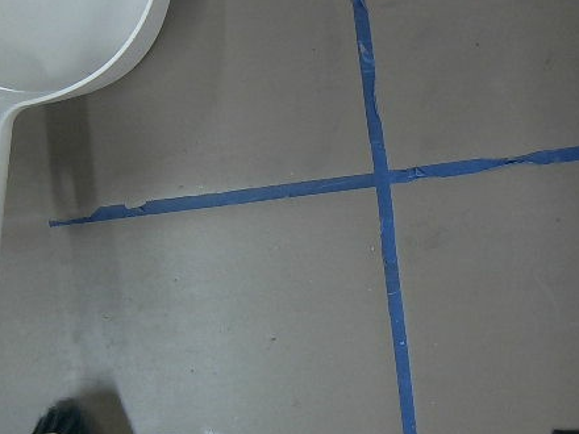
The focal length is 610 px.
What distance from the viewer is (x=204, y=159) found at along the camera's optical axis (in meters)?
0.450

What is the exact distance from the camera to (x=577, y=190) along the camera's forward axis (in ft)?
1.401

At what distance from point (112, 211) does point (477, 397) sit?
0.305 meters

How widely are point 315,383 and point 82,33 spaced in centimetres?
30.8

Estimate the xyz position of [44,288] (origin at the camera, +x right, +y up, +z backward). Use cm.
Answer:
(-18.6, -5.5, -47.2)

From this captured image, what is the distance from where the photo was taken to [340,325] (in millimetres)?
453

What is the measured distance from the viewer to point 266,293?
456mm

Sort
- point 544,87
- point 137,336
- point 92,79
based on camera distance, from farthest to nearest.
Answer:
point 137,336
point 544,87
point 92,79

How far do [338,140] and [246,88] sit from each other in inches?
2.98

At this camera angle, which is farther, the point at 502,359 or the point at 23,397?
the point at 23,397

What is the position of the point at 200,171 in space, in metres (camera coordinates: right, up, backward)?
(-0.065, 0.033, -0.452)

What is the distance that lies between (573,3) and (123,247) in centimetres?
36.5

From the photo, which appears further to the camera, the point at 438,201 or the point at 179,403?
the point at 179,403

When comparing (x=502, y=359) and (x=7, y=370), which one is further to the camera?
(x=7, y=370)

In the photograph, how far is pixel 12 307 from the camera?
47.6cm

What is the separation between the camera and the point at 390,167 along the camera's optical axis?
0.438 m

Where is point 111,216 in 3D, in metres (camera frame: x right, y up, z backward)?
(-0.132, 0.000, -0.461)

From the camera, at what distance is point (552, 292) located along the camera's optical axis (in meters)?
0.436

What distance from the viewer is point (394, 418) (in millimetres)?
456

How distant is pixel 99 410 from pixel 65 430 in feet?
0.098

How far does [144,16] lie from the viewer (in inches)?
15.70

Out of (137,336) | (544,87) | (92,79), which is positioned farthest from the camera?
(137,336)

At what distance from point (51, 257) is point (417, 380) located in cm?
29.0
